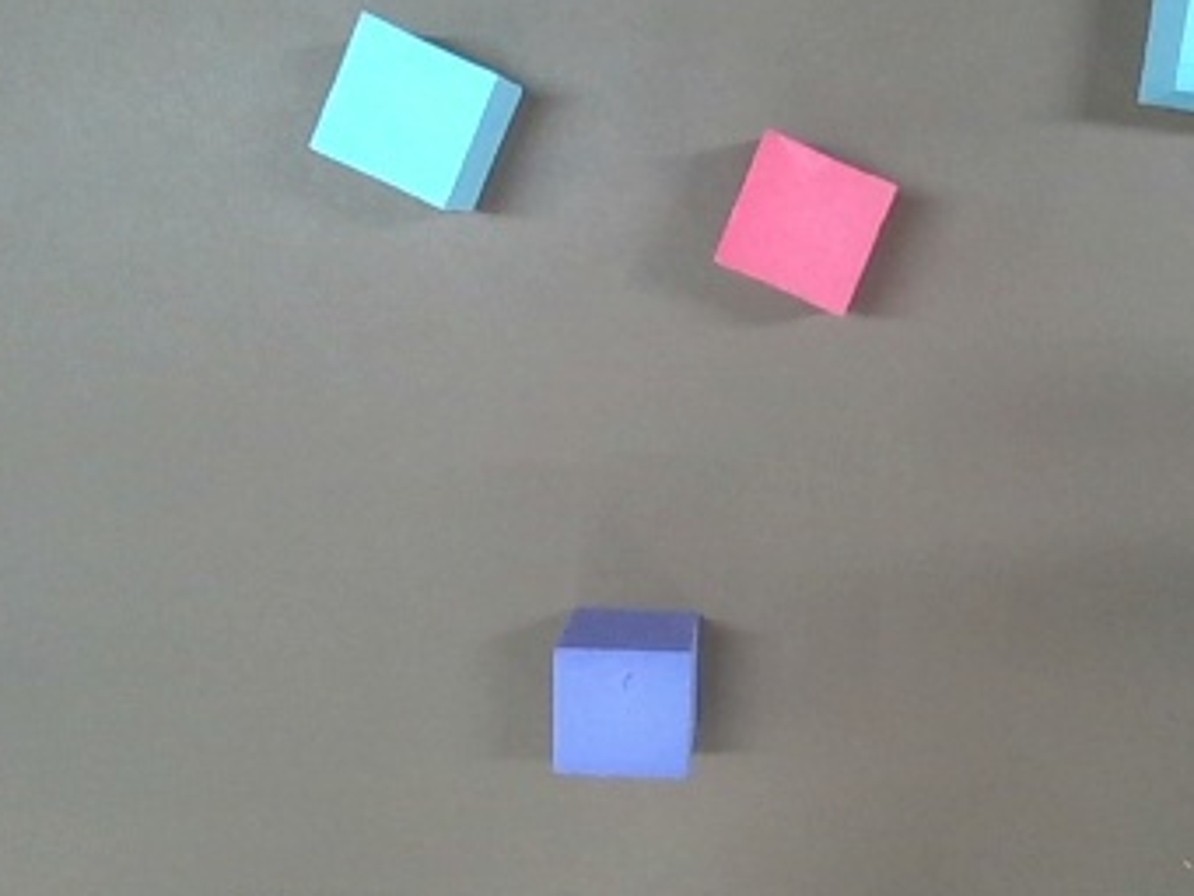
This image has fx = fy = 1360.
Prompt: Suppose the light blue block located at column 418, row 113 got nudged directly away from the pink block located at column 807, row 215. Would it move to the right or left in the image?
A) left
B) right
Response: A

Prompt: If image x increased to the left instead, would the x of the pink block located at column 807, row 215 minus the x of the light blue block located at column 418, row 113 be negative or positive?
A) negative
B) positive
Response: A

